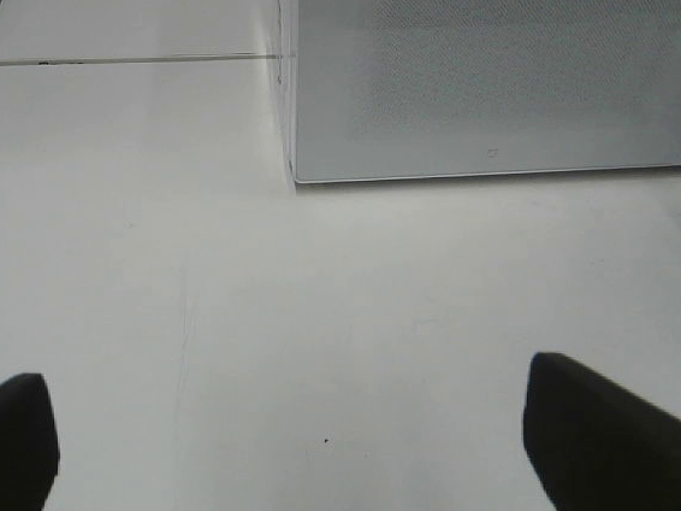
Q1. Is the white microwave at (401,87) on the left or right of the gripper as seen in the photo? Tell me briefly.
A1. Should be right.

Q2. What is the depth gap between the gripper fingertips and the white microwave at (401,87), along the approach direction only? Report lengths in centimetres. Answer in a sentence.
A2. I'd say 38.3 cm.

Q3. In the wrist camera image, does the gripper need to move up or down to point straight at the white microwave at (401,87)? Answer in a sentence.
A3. It has to go up to point at the white microwave at (401,87).

